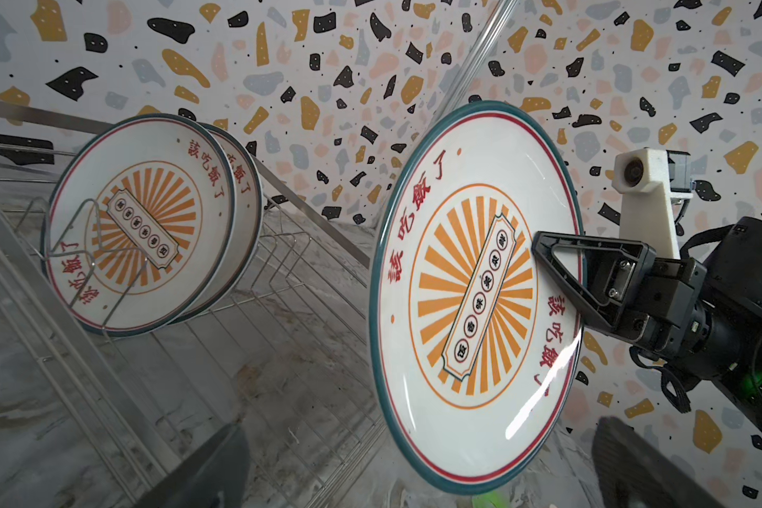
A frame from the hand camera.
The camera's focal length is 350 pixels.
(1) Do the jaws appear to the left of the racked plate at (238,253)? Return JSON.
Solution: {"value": false}
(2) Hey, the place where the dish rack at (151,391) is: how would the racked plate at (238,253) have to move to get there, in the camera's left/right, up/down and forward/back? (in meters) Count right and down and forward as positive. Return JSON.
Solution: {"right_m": -0.066, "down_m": 0.106, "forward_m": -0.015}
